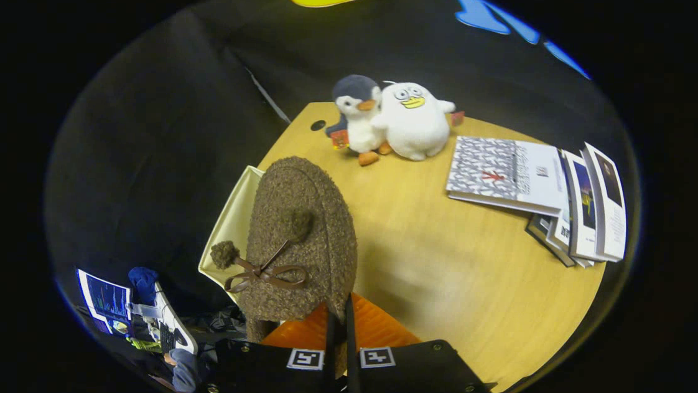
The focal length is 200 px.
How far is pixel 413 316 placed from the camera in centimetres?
29.9

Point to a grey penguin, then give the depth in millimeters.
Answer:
[358,111], 375 millimeters

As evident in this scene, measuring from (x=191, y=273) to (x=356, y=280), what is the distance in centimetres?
101.4

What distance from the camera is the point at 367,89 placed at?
0.340 metres

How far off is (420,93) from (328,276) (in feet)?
1.362

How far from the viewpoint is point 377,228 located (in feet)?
1.340

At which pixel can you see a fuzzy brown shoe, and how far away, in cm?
[301,245], 12.5 cm

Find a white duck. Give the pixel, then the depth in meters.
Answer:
[412, 121], 0.366 meters

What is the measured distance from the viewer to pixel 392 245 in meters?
0.382

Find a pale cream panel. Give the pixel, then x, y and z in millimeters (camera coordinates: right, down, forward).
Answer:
(236,223), at (-236, 60, 378)

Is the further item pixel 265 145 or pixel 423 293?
pixel 265 145

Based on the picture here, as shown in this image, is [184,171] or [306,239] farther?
[184,171]

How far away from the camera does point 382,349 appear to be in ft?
0.204

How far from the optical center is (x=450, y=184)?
0.363 m

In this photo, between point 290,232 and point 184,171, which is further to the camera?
point 184,171

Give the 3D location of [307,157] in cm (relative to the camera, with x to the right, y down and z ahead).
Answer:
(-12.1, -13.5, 58.7)

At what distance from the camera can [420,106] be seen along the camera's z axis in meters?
0.354

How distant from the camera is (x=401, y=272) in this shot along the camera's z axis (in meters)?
0.349

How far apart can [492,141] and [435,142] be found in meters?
0.141

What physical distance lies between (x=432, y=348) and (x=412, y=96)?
434mm

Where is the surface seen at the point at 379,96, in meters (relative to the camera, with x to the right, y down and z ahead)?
(0.063, -0.233, 0.366)

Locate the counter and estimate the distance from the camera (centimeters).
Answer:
(465,276), 30.3 centimeters
